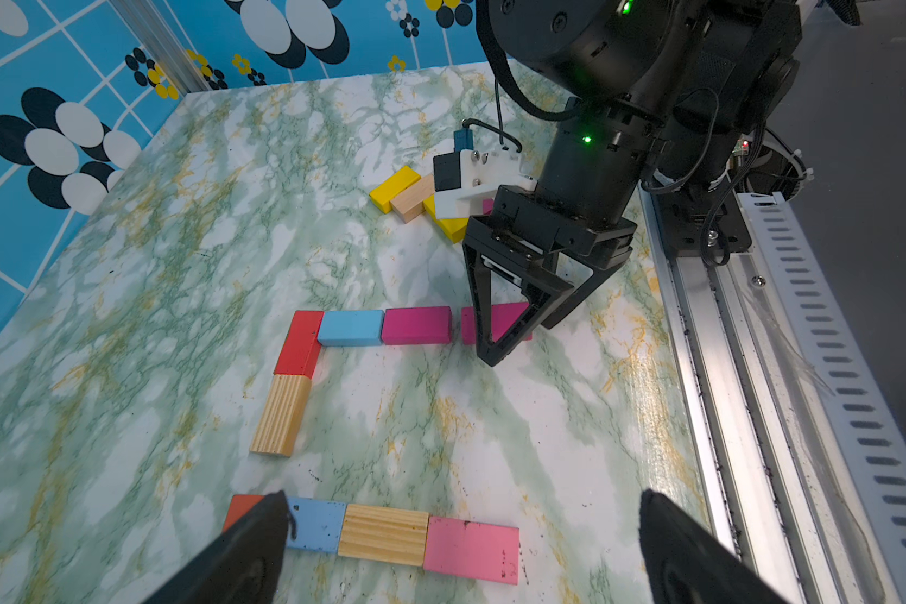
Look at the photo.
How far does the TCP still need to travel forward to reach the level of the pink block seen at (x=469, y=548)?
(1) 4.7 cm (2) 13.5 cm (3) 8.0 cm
(3)
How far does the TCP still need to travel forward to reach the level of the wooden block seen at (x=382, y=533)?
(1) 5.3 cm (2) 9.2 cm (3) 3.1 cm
(2)
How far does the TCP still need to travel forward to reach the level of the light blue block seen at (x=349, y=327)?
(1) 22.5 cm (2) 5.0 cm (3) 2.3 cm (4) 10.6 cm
(1)
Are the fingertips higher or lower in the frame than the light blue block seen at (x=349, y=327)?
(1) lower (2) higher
(1)
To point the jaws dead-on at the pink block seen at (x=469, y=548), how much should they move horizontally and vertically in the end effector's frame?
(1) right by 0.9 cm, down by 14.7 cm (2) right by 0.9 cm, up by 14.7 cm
(1)
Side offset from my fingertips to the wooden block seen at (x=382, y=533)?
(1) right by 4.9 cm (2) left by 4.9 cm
(2)
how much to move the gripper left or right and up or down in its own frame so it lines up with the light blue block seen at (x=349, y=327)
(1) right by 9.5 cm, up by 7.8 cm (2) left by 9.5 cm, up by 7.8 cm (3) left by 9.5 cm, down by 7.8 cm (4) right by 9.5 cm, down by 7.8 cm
(3)
